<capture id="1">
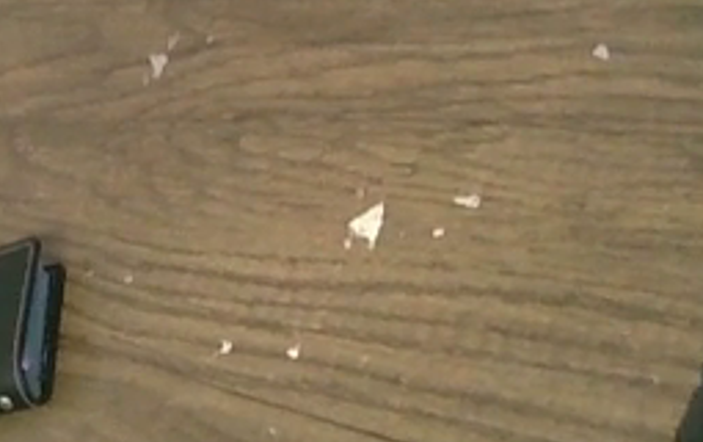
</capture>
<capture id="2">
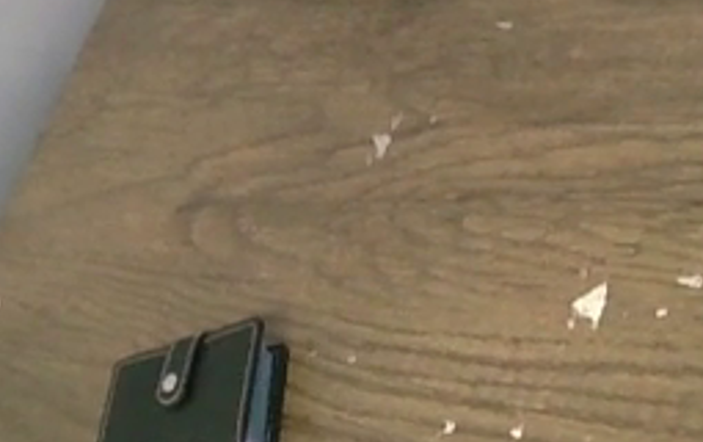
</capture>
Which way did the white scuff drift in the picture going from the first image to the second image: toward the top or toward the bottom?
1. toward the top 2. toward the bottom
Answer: 2
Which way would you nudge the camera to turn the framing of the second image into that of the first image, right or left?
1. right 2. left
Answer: 1
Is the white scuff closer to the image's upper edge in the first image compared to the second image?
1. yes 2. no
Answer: 1
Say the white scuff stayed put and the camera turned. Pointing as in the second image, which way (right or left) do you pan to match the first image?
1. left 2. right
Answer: 2
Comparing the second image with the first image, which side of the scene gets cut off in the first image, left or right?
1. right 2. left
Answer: 2
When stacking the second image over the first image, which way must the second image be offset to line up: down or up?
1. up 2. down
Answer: 1
